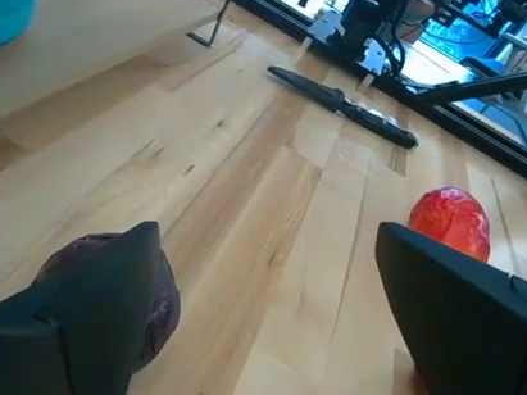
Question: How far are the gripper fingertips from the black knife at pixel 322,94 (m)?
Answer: Approx. 0.412m.

